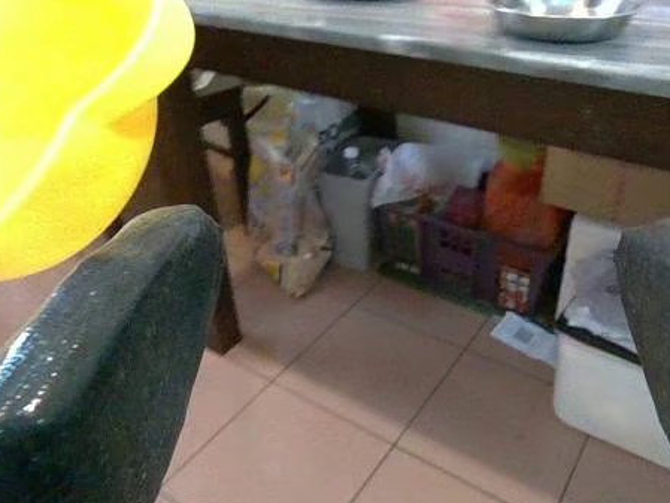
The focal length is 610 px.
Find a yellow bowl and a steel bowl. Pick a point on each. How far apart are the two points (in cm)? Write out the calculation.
Yellow bowl: pixel (47, 48), depth ~ 19.7 cm
Steel bowl: pixel (573, 21), depth ~ 58.7 cm
Offset in the image plane ~ 32.1 cm
Depth offset = 58.7 - 19.7 = 39.0 cm
Straight-line distance = sqrt(offset in the image plane**2 + depth offset**2) = sqrt(32.1**2 + 39.0**2) = 50.5 cm
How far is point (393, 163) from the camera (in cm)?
134.9
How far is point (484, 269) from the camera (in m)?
1.33
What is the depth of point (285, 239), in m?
1.35
